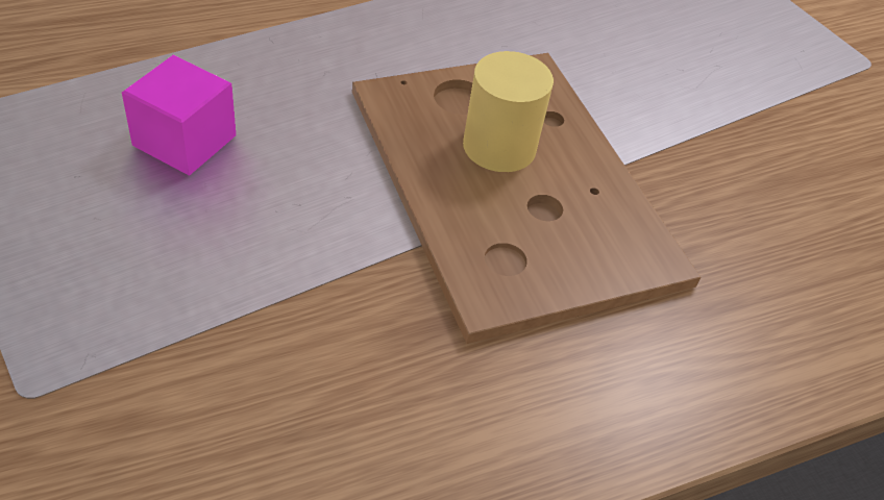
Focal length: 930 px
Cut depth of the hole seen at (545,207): 0.7 cm
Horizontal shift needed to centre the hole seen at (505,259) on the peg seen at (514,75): 9.1 cm
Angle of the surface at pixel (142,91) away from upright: 90 degrees
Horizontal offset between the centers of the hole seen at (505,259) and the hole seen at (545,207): 4.9 cm
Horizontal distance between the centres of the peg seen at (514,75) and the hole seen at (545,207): 5.6 cm
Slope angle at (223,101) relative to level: 90 degrees
